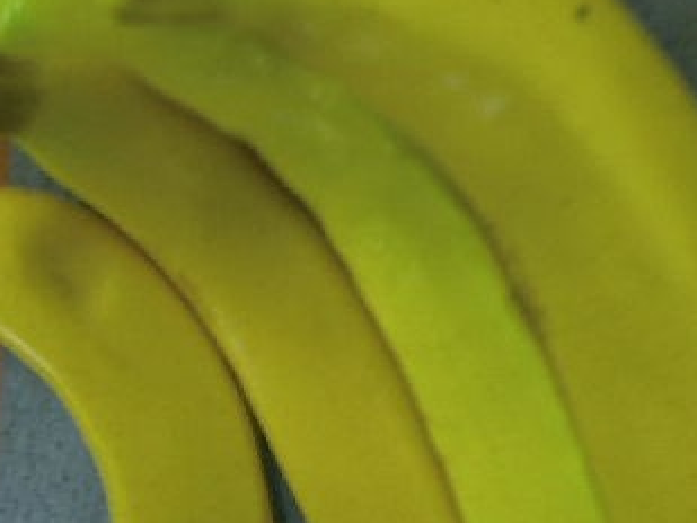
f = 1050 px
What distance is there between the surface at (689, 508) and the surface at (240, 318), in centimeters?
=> 8.1cm
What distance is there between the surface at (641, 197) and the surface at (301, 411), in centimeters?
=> 7.3cm
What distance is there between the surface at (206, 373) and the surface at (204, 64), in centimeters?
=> 7.1cm
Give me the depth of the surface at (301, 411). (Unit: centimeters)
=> 19.4cm
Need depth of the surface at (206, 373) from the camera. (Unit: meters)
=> 0.214m
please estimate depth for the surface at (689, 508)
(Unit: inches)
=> 6.2in
